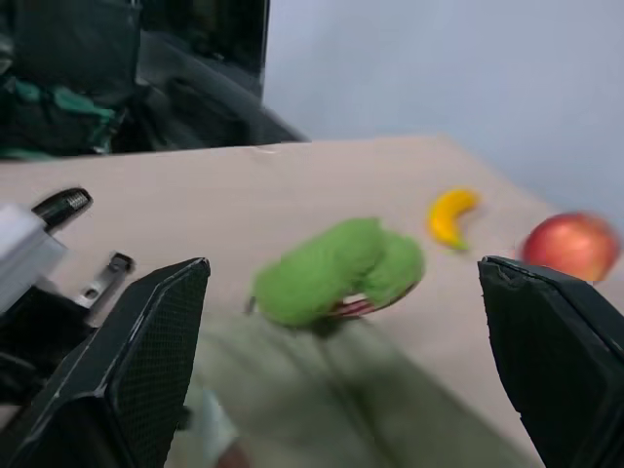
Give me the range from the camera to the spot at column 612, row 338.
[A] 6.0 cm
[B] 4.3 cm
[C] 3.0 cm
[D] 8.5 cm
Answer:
A
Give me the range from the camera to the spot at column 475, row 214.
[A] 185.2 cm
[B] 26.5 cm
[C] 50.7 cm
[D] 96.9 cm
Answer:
C
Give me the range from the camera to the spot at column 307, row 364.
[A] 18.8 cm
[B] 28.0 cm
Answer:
B
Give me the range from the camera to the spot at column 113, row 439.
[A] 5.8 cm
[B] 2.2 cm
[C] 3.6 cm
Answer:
A
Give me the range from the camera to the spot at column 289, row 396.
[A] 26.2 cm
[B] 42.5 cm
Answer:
A
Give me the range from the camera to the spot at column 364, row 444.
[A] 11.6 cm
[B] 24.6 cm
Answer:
B
